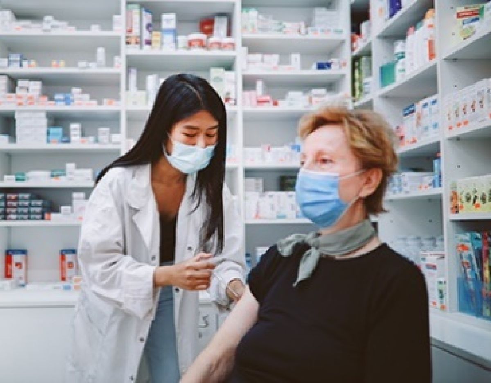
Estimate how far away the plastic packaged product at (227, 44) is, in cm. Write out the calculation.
Edge pixels: (221, 43), (235, 43)
True size ≈ 10.1 cm
Size in pixels = 235 − 221 = 14 px
Focal length ≈ 570 px
Depth = focal length × true size ÷ size in pixels = 570 × 10.1 ÷ 14 = 411.2 cm
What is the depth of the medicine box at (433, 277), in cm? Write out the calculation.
Edge pixels: (432, 251), (435, 308)
True size ≈ 27.8 cm
Size in pixels = √((435 − 432)² + (308 − 251)²) = 57 px
Depth = focal length × true size ÷ size in pixels = 570 × 27.8 ÷ 57 = 278.0 cm
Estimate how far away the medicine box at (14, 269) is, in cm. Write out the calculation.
Edge pixels: (18, 248), (18, 286)
True size ≈ 26.5 cm
Size in pixels = 286 − 248 = 38 px
Depth = focal length × true size ÷ size in pixels = 570 × 26.5 ÷ 38 = 397.5 cm
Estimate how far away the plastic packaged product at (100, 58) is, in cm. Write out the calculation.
Edge pixels: (100, 46), (100, 67)
True size ≈ 14.1 cm
Size in pixels = 67 − 46 = 21 px
Depth = focal length × true size ÷ size in pixels = 570 × 14.1 ÷ 21 = 382.7 cm
